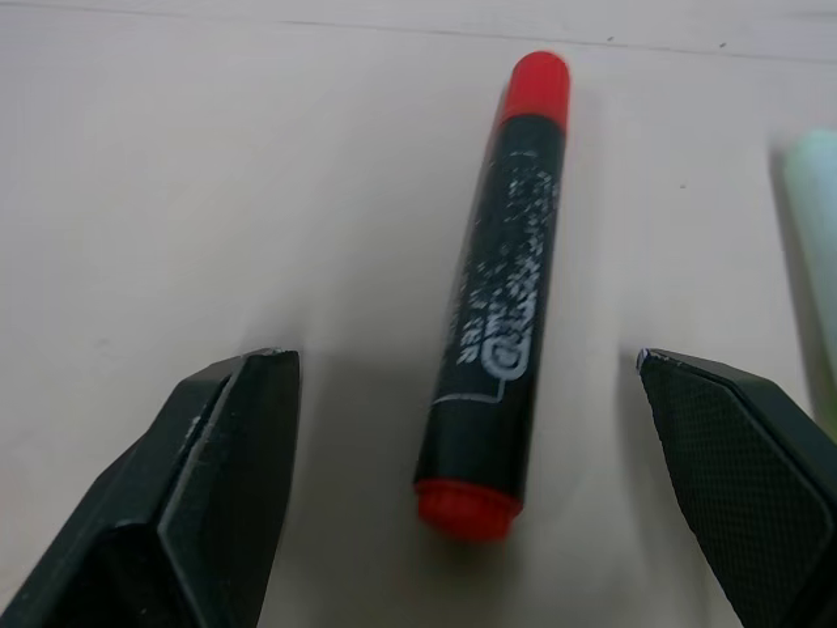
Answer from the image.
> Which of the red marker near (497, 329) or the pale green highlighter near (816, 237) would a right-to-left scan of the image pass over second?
The red marker.
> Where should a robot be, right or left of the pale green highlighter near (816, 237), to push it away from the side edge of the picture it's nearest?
Right.
